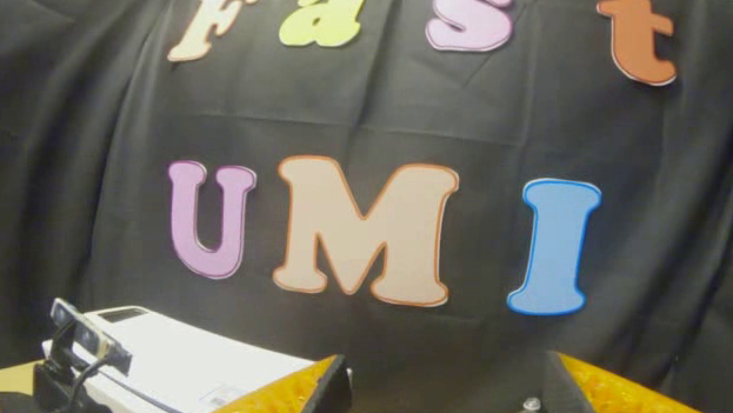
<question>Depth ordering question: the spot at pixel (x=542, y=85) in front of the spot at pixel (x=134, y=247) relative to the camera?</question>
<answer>Yes</answer>
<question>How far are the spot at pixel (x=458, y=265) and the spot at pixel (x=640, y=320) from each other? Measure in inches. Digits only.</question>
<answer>17.1</answer>
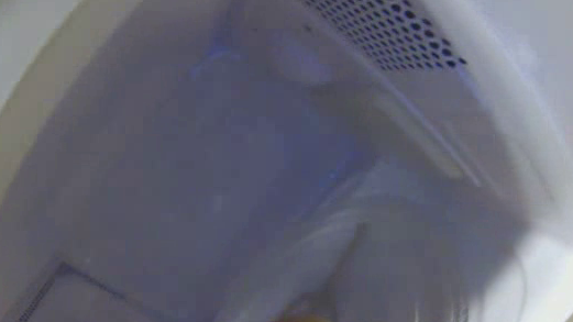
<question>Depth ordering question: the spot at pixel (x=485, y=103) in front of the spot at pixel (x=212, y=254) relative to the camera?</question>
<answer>Yes</answer>
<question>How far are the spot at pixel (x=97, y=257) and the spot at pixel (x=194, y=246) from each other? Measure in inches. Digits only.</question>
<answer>3.5</answer>
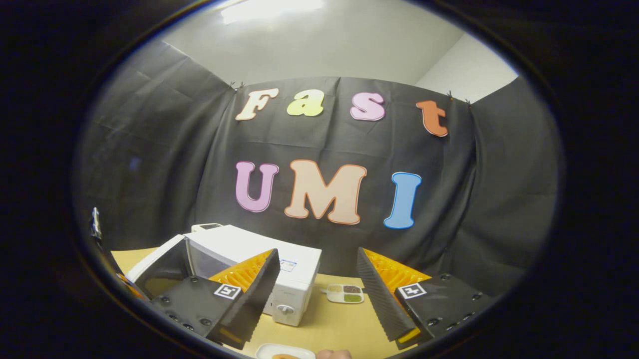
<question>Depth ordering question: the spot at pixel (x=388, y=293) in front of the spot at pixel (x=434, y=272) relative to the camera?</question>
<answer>Yes</answer>
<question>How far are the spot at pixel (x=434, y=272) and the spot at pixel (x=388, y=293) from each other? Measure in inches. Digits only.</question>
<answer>39.5</answer>
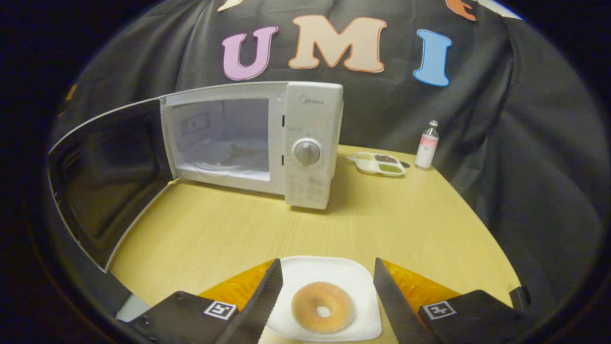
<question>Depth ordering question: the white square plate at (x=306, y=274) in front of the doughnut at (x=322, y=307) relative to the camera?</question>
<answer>No</answer>
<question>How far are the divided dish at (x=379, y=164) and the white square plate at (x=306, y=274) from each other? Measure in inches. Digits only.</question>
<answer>18.6</answer>
